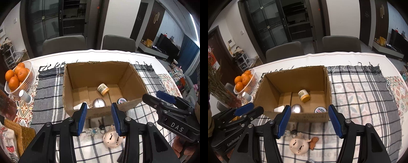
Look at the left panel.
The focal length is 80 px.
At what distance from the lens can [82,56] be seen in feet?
1.646

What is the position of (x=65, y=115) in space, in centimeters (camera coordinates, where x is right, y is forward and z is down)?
(-13.4, 26.5, 11.8)

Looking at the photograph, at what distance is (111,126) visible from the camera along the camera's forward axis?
24.3cm

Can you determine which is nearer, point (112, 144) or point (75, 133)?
point (75, 133)

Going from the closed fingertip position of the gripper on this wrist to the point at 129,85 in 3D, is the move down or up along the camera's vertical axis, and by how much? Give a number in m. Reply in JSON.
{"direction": "up", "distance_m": 0.036}

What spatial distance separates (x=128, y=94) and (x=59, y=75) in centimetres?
35.5

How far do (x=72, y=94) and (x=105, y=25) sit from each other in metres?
1.299

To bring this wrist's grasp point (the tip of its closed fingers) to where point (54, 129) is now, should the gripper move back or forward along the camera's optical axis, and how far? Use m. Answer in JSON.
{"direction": "back", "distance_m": 0.067}

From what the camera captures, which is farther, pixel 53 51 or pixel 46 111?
pixel 53 51

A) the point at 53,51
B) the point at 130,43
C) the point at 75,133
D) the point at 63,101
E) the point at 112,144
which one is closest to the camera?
the point at 75,133

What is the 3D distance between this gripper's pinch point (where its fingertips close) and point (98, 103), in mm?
156

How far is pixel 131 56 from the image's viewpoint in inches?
23.82

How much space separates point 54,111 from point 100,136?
8.13 inches

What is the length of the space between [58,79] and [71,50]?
303 millimetres

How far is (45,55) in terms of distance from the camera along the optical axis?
472 mm

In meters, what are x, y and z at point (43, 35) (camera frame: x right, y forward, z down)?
(-1.037, 0.933, -0.929)

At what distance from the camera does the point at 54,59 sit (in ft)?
1.475

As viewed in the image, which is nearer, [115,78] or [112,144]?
[112,144]

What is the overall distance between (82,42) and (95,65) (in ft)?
1.293

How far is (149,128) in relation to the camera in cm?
5.8

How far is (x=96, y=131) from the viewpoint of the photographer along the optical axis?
0.749 ft

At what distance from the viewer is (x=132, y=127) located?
0.210ft

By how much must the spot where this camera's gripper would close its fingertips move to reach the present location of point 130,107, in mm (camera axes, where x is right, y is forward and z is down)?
(106, 106, 39)

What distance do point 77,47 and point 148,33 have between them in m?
2.764

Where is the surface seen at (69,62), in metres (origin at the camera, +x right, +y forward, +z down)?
(-0.189, 0.446, -0.145)

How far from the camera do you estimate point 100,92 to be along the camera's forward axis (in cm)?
31.5

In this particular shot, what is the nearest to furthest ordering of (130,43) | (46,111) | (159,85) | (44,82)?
1. (46,111)
2. (44,82)
3. (159,85)
4. (130,43)
